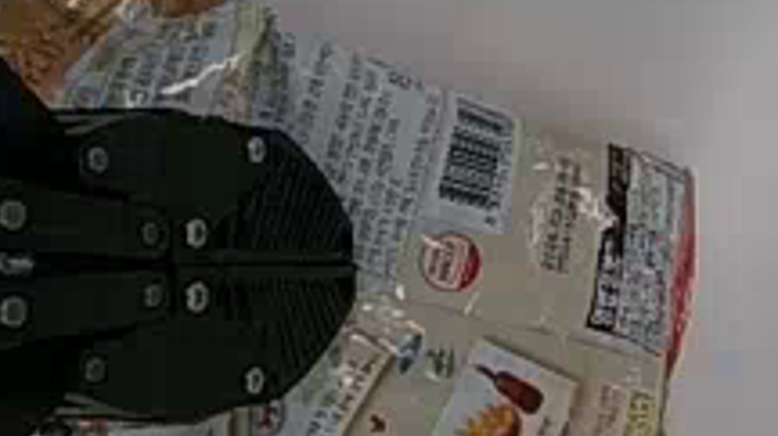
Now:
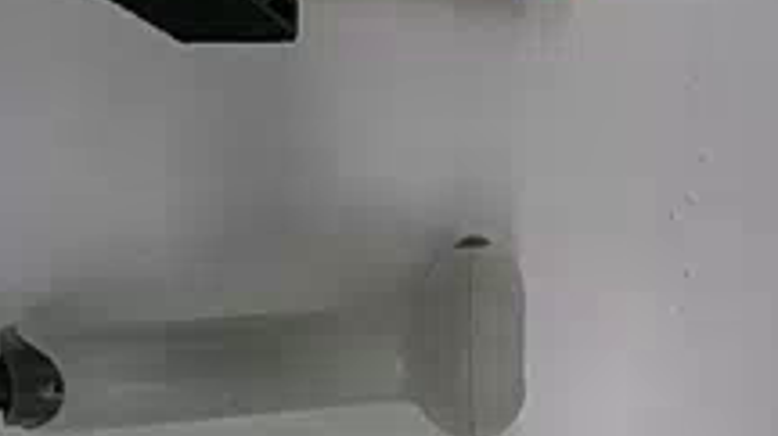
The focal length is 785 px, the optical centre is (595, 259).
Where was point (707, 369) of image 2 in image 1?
out of view
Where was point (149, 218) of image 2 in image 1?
out of view
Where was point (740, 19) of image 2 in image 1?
out of view
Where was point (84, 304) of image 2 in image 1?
out of view
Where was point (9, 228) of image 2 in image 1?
out of view
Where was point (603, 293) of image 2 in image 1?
out of view
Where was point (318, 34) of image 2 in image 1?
out of view
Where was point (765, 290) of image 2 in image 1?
out of view
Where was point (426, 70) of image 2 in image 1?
out of view
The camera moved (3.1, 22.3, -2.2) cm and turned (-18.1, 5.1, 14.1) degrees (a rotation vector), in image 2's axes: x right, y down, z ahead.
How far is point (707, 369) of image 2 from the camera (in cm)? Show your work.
In image 1: out of view, so can't triangulate
Depth ≈ 39.2 cm
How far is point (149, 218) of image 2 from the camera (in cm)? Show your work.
In image 1: out of view, so can't triangulate
Depth ≈ 24.8 cm
